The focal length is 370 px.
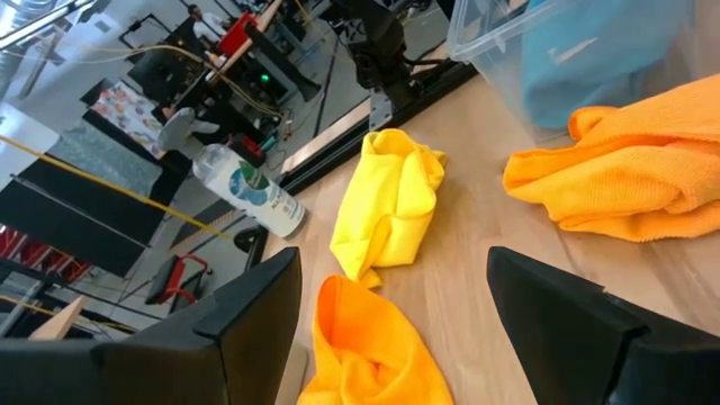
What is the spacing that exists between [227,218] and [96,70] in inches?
118.29

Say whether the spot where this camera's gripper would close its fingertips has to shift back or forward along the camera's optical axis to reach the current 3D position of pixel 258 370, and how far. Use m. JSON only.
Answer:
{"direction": "back", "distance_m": 0.036}

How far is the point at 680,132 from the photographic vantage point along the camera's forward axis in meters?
0.240

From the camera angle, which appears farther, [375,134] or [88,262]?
[88,262]

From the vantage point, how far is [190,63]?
13.406ft

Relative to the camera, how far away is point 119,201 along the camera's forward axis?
4019 millimetres

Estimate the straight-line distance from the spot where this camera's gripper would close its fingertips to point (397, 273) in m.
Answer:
0.333

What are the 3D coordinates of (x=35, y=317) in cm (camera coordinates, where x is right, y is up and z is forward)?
(-139.5, -47.5, 153.7)

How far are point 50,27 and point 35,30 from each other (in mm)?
169

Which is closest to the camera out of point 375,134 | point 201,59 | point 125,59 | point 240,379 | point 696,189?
point 240,379

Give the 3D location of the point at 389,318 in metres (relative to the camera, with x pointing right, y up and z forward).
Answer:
(0.028, -0.118, 0.381)

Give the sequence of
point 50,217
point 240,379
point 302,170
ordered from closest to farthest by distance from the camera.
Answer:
point 240,379, point 302,170, point 50,217

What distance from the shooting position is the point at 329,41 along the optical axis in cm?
483.2

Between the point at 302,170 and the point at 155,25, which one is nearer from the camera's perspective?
the point at 302,170

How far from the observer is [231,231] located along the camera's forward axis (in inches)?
133.61

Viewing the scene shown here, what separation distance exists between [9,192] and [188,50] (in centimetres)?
224.2

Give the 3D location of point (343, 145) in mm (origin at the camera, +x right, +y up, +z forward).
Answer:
(-38, 119, 718)

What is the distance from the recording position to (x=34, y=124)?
4.304 metres

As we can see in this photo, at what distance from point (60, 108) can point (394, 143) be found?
569.1 cm

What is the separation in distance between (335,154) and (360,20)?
0.256 m

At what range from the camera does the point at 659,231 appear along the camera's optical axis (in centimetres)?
26.3

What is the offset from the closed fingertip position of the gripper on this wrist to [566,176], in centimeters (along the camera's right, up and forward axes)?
(15.0, 4.3, 17.6)

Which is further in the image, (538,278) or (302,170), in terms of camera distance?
(302,170)

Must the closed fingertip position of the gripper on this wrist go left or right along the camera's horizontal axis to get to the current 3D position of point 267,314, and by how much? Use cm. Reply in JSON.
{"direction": "left", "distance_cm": 3.0}

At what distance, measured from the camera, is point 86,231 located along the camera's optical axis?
11.927 ft

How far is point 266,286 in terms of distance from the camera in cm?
7.8

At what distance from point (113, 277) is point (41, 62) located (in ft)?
9.674
